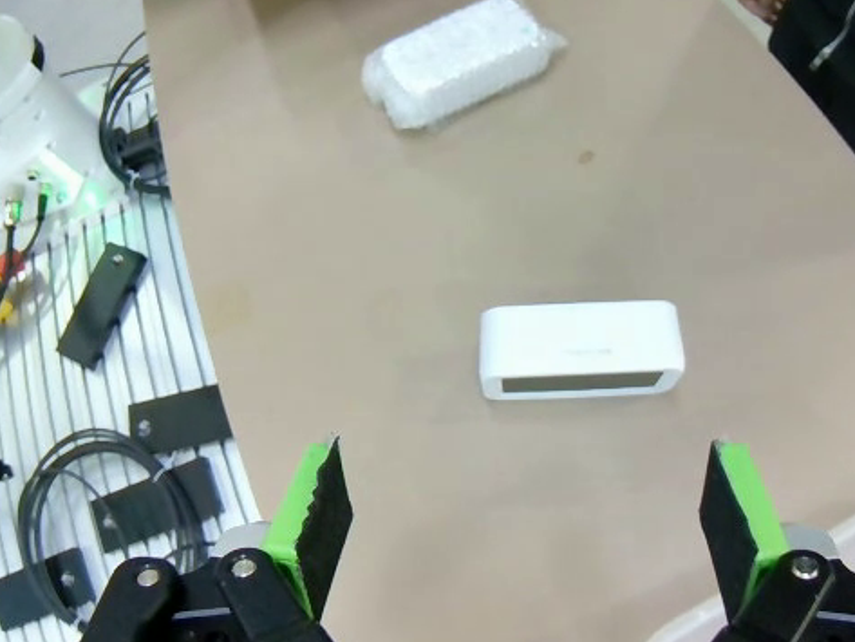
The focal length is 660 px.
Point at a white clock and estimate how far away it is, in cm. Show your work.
Pixel: (581, 349)
Endpoints: (479, 354), (681, 347)
Apparent size = sqrt((681 - 479)**2 + (354 - 347)**2) = 202 px
Real size ~ 13.2 cm
Depth = focal length * real size / apparent size = 660 * 13.2 / 202 = 43.1 cm
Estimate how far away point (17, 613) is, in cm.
51.1
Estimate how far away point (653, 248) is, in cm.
52.3
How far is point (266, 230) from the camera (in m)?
0.547
